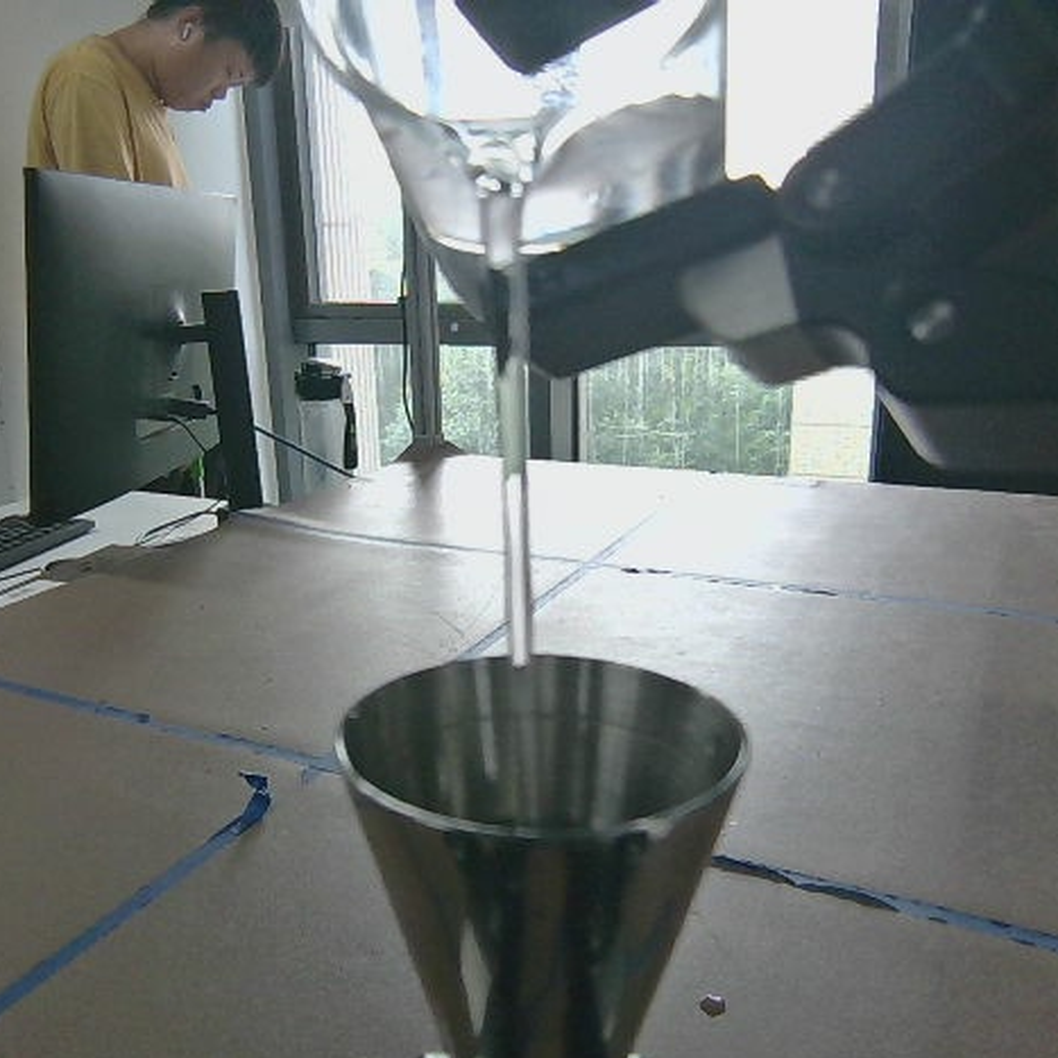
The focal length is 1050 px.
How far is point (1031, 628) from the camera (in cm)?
74.5
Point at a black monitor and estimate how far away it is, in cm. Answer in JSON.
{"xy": [128, 261], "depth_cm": 105.0}
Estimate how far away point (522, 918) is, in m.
0.17
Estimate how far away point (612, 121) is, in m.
0.14
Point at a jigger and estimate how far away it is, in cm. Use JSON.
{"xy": [526, 911], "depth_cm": 17.4}
